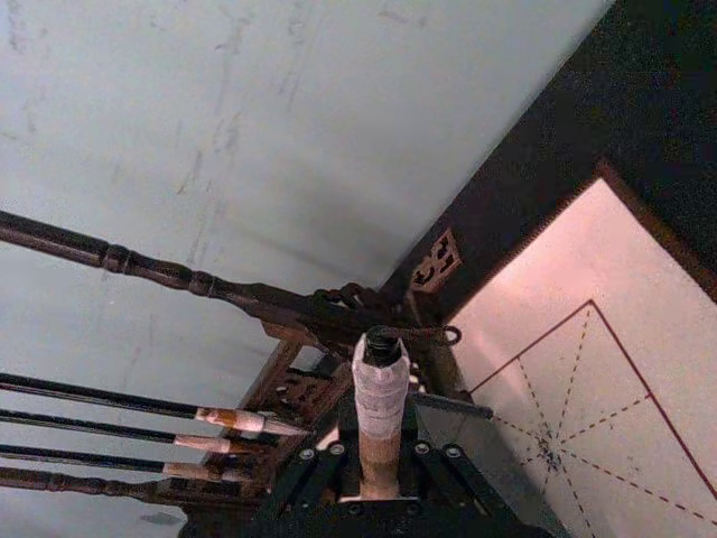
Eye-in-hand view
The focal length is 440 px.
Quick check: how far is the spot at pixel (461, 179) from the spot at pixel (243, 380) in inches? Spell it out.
Thirteen inches
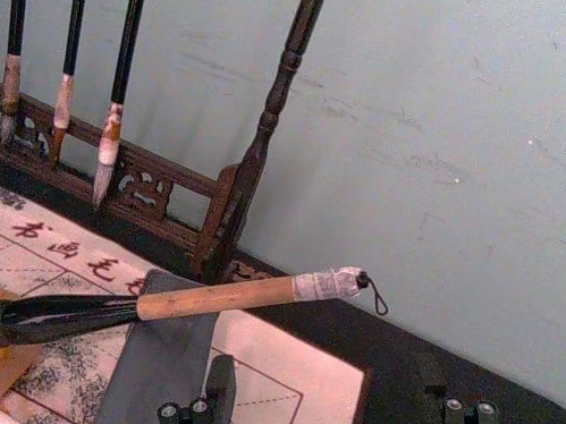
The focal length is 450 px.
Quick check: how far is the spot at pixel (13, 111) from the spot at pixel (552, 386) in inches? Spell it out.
Twenty inches
